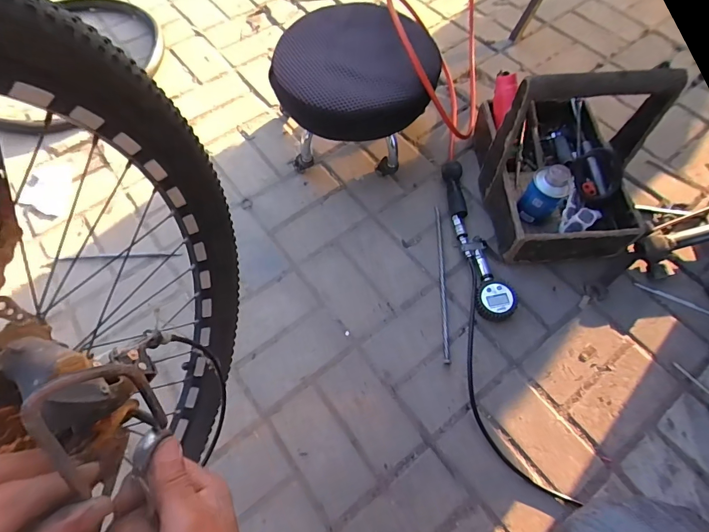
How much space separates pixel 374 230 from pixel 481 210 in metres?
0.223

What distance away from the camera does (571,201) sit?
70.1 cm

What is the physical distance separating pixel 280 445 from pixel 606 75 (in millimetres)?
772

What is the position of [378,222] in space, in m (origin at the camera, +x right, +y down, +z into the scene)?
(0.051, -0.093, 0.803)

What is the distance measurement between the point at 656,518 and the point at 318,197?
2.321ft

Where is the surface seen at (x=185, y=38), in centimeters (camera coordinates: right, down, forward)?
(-46.3, -62.4, 104.1)

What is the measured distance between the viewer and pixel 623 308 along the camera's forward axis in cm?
68.9

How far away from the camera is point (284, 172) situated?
2.799 feet

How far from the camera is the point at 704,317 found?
660mm

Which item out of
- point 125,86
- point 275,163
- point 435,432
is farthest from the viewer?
point 275,163

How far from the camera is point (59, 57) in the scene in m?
0.242

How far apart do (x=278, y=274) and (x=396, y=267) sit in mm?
233

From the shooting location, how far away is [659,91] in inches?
21.90

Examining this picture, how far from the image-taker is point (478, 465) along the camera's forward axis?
0.595 metres

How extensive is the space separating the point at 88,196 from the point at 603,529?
3.326ft

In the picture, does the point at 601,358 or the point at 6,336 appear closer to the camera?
the point at 6,336

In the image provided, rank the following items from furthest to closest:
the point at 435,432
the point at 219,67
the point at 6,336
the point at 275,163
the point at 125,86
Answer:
the point at 219,67 > the point at 275,163 > the point at 435,432 > the point at 125,86 > the point at 6,336

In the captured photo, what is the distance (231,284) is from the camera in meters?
0.501

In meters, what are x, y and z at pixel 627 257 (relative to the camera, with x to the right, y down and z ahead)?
(0.507, -0.015, 0.700)

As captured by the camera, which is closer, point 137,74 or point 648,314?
point 137,74

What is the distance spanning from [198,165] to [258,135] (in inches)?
21.85

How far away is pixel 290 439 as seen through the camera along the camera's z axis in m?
0.623
